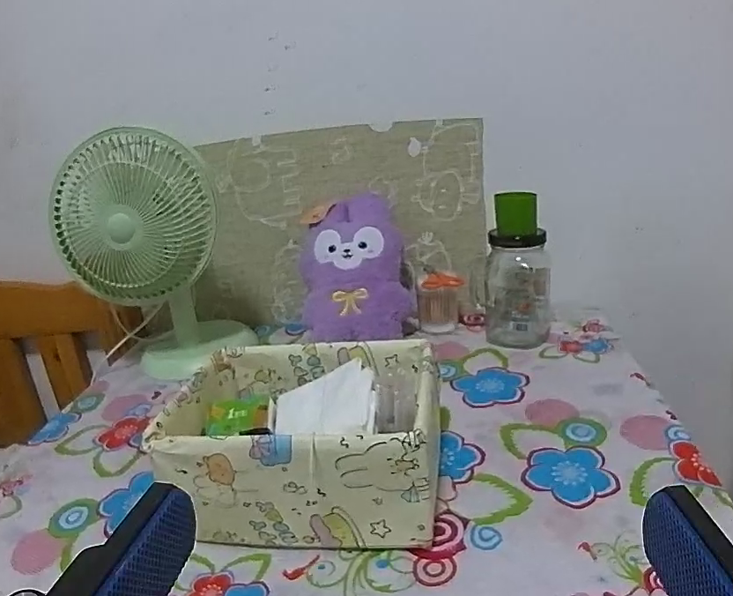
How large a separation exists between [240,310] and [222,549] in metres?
0.508

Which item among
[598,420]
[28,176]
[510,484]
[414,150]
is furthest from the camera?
[28,176]

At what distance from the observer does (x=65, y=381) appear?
2.900 ft

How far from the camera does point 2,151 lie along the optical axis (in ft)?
2.598

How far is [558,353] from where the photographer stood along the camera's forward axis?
62.4cm

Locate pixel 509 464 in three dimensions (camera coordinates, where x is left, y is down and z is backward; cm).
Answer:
(-11.9, 13.9, -42.9)

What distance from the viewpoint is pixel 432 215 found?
76.2 cm

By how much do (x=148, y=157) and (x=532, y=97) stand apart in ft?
1.653

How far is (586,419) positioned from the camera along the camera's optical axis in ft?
1.565

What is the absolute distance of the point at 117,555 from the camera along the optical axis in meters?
0.081

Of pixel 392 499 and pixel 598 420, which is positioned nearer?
pixel 392 499

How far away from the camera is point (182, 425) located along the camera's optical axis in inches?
15.56

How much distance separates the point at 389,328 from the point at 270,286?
235 mm

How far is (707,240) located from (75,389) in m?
1.099

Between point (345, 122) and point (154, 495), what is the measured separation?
69.8 cm

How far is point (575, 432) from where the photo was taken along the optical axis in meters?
0.458

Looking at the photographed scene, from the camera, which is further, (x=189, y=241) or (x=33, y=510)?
(x=189, y=241)

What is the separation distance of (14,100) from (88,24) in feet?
0.646

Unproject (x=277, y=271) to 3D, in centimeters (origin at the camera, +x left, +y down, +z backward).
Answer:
(13.5, -4.0, -81.4)

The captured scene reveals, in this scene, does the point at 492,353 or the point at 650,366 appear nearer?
the point at 492,353

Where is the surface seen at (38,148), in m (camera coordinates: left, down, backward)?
(0.566, -0.262, -0.785)

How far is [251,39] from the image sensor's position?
27.92 inches

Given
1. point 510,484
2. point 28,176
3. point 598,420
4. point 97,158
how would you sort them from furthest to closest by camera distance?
point 28,176
point 97,158
point 598,420
point 510,484
